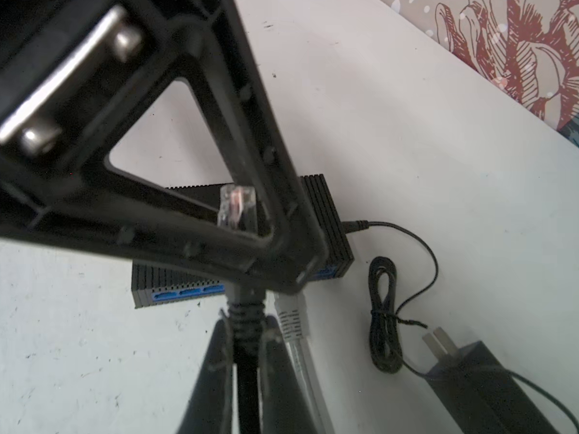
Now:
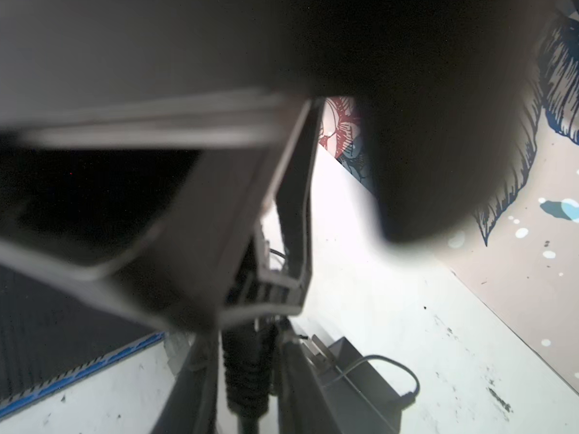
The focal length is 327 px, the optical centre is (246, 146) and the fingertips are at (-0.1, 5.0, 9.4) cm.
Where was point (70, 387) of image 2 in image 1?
[202, 298]
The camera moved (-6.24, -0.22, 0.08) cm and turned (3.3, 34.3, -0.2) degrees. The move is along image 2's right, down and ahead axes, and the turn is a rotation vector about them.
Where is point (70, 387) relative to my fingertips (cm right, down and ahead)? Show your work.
Match in image 1: (202, 298)
Lens distortion: small
Without the rotation = (202, 298) rotated by (-3.3, -34.3, 0.2) degrees = (-56, 379)
Disparity in x = -56 − 70 = -126 px
Pixels from centre = -56 − 246 = -302 px
Depth = (focal length × move right − pixels from centre × move ahead) ÷ disparity = (327 × (-6.24) − (-302) × 0.08) ÷ (-126) = (-2040.48 − (-24.16)) ÷ (-126) = -2016.32 ÷ (-126) = 16.0 cm
Right of the camera ≈ -8.7 cm
Down from the camera ≈ 11.1 cm
Offset = (right, down, depth) − fingertips = (-8.7, 11.1, 16.0) − (-0.1, 5.0, 9.4) = (-8.6, 6.1, 6.6) cm
Is that point where the fingertips would close? no
